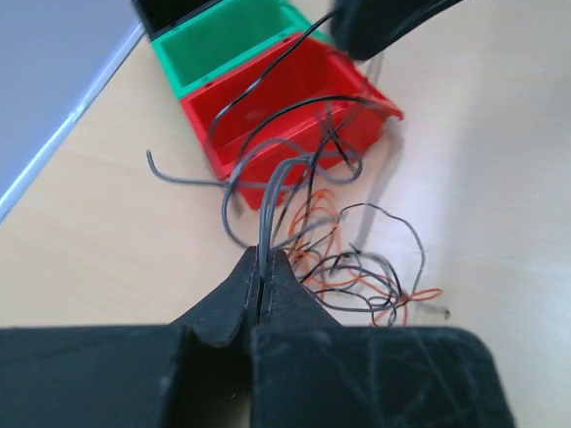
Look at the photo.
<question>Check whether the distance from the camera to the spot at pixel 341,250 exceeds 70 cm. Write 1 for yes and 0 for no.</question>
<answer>0</answer>
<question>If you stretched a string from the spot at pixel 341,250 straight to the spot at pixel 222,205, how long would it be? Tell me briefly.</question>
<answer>I get 13.4 cm.</answer>
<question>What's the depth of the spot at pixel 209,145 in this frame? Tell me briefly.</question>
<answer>Roughly 33.7 cm from the viewpoint.</answer>
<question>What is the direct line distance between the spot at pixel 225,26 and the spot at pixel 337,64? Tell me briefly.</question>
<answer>About 15.9 cm.</answer>
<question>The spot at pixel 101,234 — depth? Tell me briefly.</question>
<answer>Maybe 42.8 cm.</answer>
